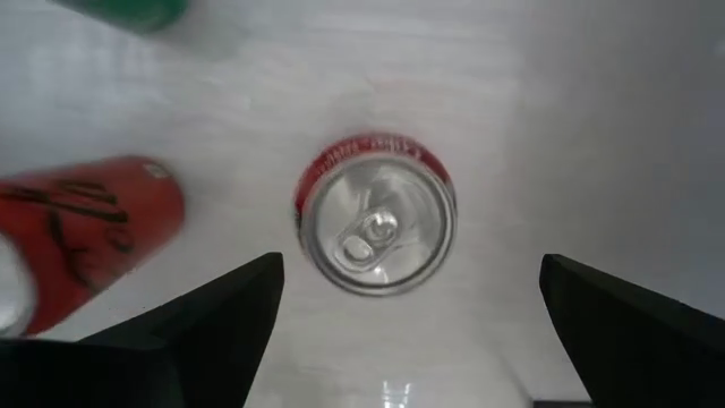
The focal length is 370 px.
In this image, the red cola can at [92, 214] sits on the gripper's left.
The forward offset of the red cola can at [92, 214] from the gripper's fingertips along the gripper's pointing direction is 5 cm.
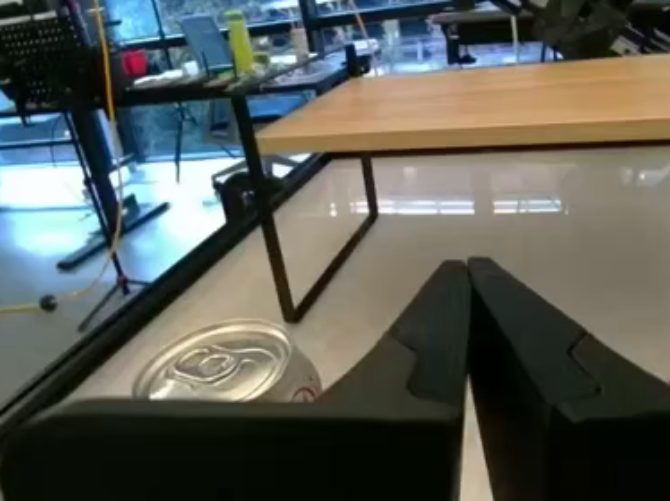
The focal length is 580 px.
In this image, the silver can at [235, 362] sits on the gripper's left.
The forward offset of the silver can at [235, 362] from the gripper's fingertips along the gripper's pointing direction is 6 cm.
